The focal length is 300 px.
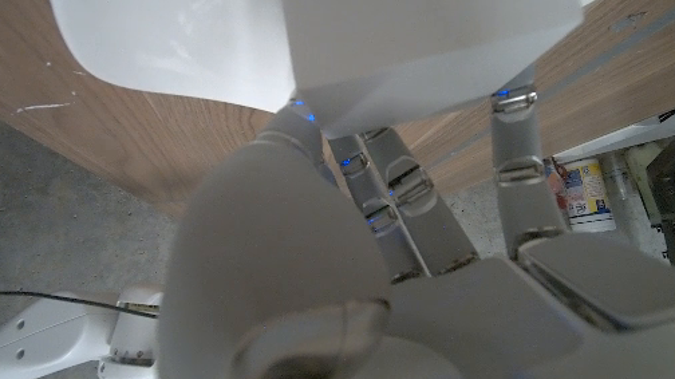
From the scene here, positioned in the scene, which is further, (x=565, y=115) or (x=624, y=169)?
(x=624, y=169)

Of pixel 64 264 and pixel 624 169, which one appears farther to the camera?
pixel 624 169

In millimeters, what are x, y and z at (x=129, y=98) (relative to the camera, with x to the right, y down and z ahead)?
(-149, -60, 212)

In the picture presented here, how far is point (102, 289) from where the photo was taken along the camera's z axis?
63.2 centimetres

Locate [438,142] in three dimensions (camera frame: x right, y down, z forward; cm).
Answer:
(13.5, -5.7, 40.4)

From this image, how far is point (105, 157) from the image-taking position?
0.298m

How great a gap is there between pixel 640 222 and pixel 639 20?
114.0 cm

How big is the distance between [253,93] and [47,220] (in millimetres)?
731

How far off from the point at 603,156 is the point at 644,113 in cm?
71.7

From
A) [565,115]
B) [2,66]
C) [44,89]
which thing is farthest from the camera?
[565,115]

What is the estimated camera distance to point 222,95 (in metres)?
0.191

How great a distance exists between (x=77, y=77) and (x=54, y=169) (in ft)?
2.175

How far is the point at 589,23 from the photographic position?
209mm

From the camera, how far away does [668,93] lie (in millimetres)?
354

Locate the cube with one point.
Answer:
(423, 7)

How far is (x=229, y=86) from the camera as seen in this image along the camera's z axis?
0.608 feet

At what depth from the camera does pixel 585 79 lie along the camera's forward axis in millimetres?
290

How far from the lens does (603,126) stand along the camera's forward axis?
0.440 meters

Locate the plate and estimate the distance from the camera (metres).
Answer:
[157, 27], 0.136 metres
